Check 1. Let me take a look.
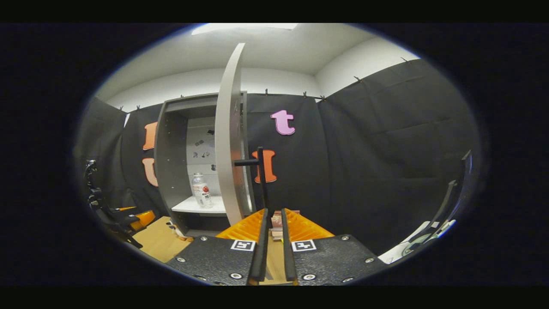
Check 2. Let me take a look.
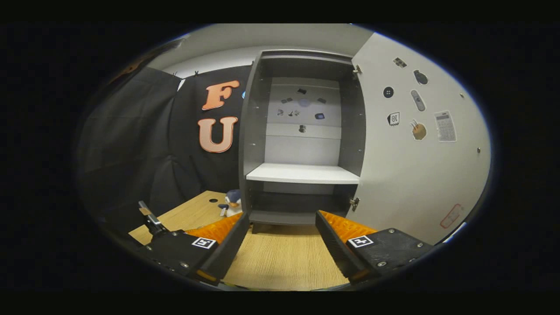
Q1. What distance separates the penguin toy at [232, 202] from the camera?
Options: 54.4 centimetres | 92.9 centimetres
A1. 54.4 centimetres

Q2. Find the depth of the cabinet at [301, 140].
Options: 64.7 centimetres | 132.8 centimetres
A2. 64.7 centimetres

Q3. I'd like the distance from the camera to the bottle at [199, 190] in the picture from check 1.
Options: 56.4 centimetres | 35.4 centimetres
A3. 35.4 centimetres

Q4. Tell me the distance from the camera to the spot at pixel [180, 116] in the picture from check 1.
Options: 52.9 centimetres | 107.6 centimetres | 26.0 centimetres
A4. 52.9 centimetres

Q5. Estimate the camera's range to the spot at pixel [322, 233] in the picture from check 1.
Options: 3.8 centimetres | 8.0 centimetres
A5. 8.0 centimetres

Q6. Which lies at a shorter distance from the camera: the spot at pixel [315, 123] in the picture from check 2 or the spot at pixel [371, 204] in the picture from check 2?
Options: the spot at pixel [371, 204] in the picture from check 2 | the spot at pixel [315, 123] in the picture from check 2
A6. the spot at pixel [371, 204] in the picture from check 2

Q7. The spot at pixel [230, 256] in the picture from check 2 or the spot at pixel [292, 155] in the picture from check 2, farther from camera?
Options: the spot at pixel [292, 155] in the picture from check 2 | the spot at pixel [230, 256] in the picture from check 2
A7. the spot at pixel [292, 155] in the picture from check 2

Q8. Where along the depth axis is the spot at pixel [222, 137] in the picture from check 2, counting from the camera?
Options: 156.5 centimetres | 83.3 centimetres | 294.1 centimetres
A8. 83.3 centimetres

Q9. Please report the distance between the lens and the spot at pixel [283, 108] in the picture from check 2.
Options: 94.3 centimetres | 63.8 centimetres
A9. 63.8 centimetres

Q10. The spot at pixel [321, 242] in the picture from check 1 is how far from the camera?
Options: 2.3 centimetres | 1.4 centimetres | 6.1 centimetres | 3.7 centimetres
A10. 6.1 centimetres

